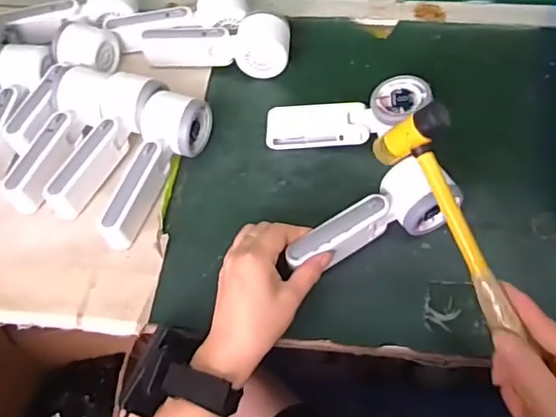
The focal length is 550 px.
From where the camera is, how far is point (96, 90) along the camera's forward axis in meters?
0.565

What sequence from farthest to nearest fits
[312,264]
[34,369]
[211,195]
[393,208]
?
[34,369] → [211,195] → [393,208] → [312,264]

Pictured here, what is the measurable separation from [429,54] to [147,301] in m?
0.421

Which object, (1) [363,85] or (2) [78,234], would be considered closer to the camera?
(2) [78,234]

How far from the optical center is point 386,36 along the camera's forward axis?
654mm

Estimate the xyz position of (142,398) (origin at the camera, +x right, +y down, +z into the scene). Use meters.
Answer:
(-0.104, 0.146, 0.421)

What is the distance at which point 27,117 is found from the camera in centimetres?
56.0

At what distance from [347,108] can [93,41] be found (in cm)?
28.9

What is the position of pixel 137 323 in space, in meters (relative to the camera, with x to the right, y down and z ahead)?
(-0.123, 0.100, 0.479)

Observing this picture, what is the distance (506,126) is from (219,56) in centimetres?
32.3

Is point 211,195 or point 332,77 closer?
point 211,195

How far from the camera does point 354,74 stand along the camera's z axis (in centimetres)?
62.8

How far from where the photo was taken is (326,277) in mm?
496

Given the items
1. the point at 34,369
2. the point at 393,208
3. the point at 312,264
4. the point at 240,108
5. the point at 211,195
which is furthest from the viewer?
the point at 34,369

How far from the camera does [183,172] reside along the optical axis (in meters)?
0.563

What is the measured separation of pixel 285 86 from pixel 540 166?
11.16 inches

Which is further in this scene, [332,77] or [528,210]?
[332,77]

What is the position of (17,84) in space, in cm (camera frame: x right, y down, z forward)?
(-27.9, -13.3, 58.5)

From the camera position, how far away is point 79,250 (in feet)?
1.709

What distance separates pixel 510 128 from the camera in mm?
580

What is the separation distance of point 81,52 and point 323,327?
395 mm

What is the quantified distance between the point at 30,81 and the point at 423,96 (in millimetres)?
413

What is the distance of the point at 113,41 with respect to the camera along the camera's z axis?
0.624m
